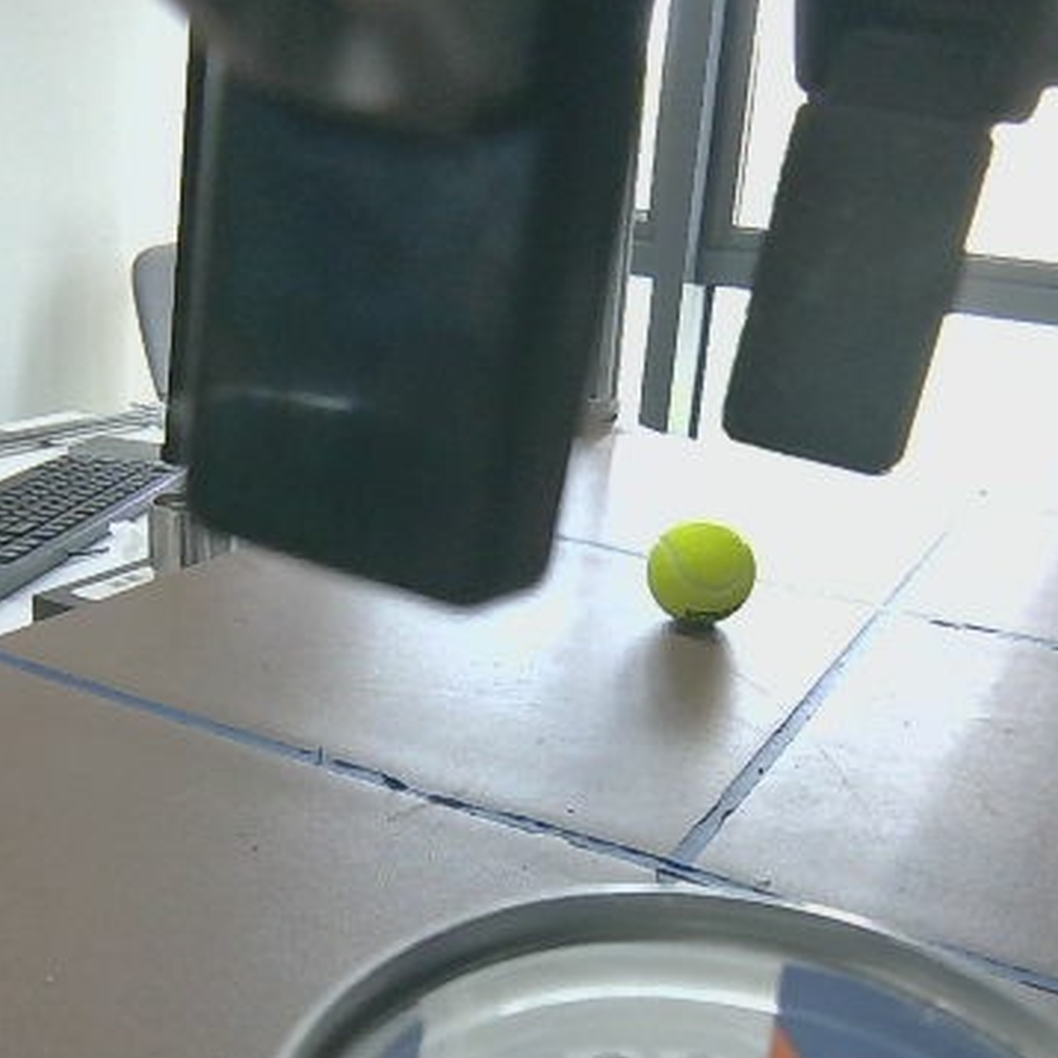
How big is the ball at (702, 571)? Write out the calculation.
Real size ≈ 6.4 cm
Opposite edges: (648, 571), (755, 571)
Size in pixels = 755 - 648 = 107 px
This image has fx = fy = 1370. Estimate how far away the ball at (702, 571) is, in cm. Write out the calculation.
Distance = focal length × real size / size in pixels = 1370 × 6.4 / 107 = 81.9 cm
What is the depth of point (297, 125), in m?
0.107
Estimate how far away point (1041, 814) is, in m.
0.647
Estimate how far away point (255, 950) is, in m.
0.492
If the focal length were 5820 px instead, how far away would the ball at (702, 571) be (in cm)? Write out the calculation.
Distance = focal length × real size / size in pixels = 5820 × 6.4 / 107 = 348.1 cm
